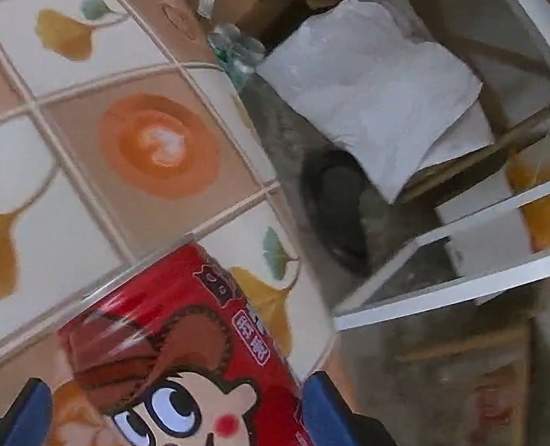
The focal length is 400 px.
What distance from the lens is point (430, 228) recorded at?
50.33 inches

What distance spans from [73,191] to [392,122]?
1071 mm

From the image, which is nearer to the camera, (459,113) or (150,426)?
(150,426)

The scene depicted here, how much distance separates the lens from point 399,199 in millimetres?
1251

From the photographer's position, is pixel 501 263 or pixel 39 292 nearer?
pixel 39 292

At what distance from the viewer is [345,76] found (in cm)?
104.4

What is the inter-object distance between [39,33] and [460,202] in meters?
1.35

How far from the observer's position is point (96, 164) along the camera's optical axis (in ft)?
0.52

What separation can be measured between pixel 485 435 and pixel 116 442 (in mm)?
1316

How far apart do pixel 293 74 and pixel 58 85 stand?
957mm

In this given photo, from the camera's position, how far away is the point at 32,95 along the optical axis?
0.15 meters

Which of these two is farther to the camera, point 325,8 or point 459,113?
point 459,113

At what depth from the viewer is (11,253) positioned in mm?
123

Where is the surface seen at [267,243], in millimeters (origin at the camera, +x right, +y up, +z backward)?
(-4, -10, -201)

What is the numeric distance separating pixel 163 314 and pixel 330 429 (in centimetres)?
5.3

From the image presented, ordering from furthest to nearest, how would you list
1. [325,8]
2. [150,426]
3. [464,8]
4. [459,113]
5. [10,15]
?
[464,8]
[459,113]
[325,8]
[10,15]
[150,426]

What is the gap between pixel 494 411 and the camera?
1033mm

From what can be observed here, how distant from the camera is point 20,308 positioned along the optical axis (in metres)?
0.12

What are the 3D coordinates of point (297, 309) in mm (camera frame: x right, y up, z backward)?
(12, -43, -198)

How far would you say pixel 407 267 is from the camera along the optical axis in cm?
116.3

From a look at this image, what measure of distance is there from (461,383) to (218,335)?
128.4 cm

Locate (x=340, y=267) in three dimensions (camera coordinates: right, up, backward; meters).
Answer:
(0.165, -0.105, -0.974)

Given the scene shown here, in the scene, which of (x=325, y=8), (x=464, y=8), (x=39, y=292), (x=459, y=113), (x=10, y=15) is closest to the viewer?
(x=39, y=292)
